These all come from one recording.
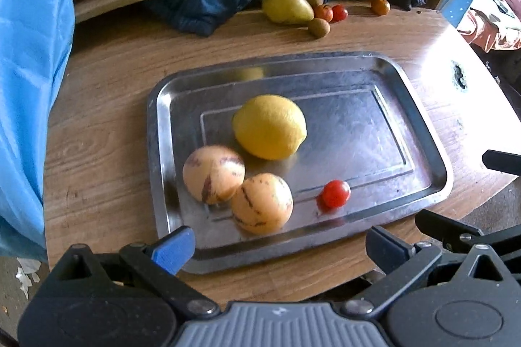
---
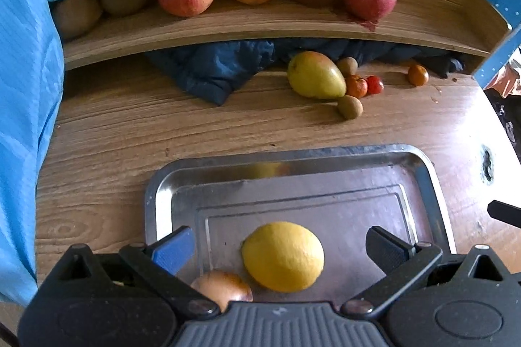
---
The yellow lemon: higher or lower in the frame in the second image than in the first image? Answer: Lower
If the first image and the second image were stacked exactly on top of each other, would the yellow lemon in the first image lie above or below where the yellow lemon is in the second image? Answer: Above
